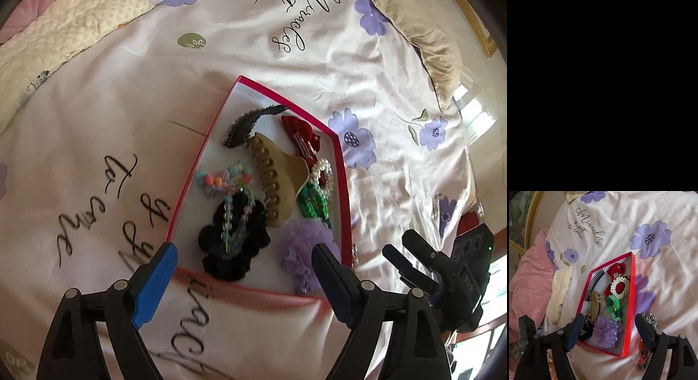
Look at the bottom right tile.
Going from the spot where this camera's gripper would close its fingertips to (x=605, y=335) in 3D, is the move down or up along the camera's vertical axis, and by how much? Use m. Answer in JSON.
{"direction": "down", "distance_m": 0.065}

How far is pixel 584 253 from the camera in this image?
1.785 ft

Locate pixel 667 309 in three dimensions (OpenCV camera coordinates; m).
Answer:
(0.116, 0.041, 0.128)

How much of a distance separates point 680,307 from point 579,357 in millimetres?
265

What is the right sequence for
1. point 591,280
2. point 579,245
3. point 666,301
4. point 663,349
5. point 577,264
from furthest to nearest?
point 577,264, point 579,245, point 591,280, point 666,301, point 663,349

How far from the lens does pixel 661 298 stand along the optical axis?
0.15 m

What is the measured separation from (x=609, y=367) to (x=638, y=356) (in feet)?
0.22

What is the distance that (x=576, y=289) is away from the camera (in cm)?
50.1

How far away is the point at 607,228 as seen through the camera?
0.37 m

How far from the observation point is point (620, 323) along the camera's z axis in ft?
0.60

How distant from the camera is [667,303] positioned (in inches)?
5.28

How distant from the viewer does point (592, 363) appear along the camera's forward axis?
0.15 metres

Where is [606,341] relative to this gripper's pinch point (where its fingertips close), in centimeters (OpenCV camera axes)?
(-0.2, 7.5, 3.9)

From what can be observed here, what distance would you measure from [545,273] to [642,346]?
0.82 m

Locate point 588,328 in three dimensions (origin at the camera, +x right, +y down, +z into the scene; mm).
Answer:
(-46, 129, 244)

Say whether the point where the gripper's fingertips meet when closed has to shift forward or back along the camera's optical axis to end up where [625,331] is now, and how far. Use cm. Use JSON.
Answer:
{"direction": "forward", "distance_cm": 2.2}

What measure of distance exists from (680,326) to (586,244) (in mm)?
553

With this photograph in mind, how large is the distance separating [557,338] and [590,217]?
0.50 m

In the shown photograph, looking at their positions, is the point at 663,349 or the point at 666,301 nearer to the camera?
the point at 663,349

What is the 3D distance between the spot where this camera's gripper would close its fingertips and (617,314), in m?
0.08

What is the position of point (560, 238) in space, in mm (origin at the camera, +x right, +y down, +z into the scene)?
(-302, -333, 514)

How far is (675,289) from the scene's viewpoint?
0.436 ft

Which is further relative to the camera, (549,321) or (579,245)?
(549,321)

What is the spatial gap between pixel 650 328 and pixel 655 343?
1.8cm

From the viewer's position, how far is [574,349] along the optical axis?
0.21m

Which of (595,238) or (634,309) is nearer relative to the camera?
(634,309)

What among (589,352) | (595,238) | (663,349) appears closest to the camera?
(663,349)
